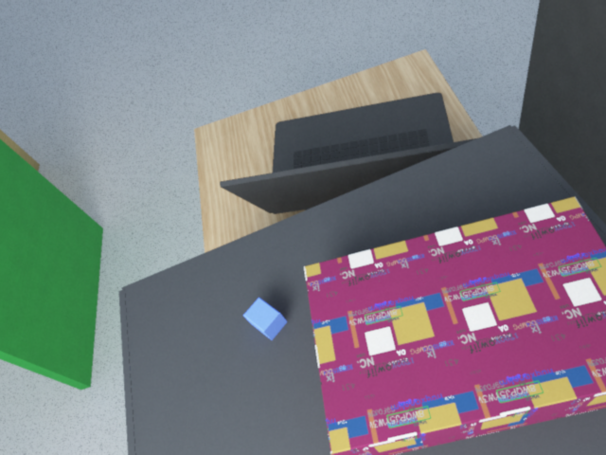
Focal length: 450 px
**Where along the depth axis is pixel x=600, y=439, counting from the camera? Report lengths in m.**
0.297 meters

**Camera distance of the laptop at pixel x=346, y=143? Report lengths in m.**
0.881 meters

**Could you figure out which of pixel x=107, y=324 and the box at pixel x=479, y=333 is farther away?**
Pixel x=107, y=324

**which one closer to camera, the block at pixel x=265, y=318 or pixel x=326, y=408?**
Pixel x=326, y=408

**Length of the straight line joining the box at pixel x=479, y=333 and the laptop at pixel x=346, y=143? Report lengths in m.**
0.629 meters

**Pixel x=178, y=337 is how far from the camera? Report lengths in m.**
0.435 meters

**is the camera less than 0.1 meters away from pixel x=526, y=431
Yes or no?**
No

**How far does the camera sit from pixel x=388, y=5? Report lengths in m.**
2.195 meters

